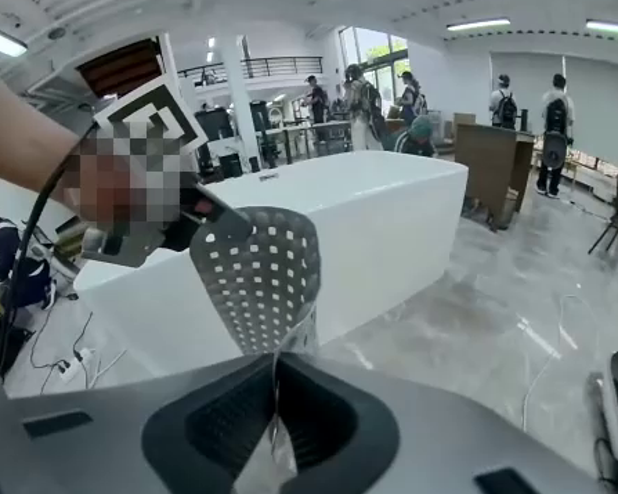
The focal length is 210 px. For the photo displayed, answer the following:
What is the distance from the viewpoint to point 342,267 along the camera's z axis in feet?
2.11

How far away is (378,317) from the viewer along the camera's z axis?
89.3 cm

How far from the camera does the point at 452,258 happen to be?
119.5cm

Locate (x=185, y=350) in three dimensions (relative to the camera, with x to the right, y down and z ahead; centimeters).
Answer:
(-34.9, 30.4, 49.9)

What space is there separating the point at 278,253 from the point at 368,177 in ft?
3.54

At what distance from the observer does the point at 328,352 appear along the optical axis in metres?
0.77

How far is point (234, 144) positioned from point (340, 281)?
2603 mm

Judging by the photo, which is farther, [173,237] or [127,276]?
[127,276]

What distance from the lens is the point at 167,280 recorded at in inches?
15.64

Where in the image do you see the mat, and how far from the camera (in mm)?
(259, 269), 255 mm

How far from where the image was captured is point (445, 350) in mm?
710

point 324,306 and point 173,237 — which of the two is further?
point 324,306

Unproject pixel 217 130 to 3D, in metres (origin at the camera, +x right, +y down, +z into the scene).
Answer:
(-1.365, -1.833, 2.808)

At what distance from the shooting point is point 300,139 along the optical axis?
3341 millimetres

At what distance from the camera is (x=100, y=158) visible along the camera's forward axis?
0.10 metres

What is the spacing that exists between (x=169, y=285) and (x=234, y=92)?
3.23m

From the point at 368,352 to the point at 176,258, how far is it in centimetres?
73.5

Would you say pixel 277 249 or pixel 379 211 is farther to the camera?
pixel 379 211
